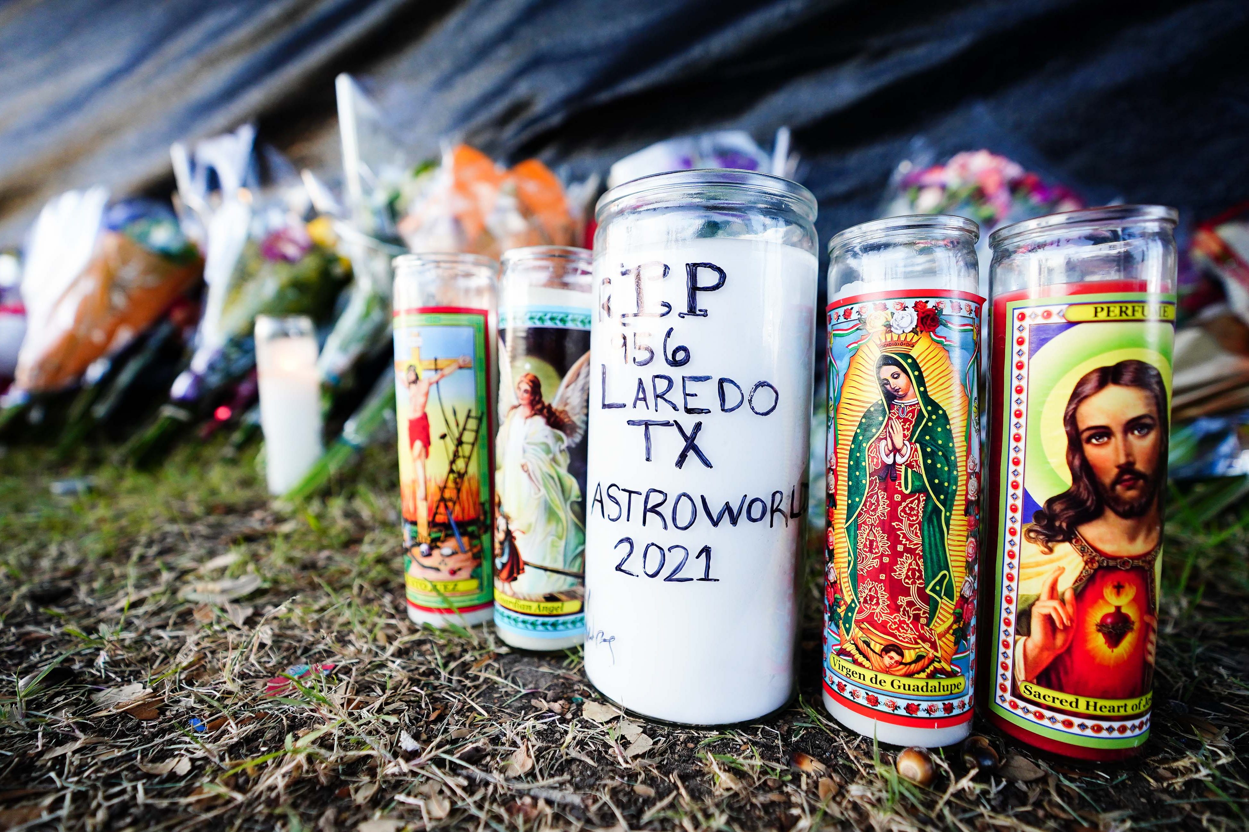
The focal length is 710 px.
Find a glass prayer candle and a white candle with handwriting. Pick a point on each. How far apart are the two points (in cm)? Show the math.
Glass prayer candle: at (1078, 475), depth ≈ 28.0 cm
White candle with handwriting: at (697, 456), depth ≈ 30.0 cm
Difference in the image plane ≈ 14.9 cm
Depth difference = 30.0 − 28.0 = 2.0 cm
Straight-line distance = √(difference in the image plane² + depth difference²) = √(14.9² + 2.0²) = 15.0 cm
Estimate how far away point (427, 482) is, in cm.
37.3
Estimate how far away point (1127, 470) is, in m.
0.277
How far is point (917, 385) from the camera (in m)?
0.287
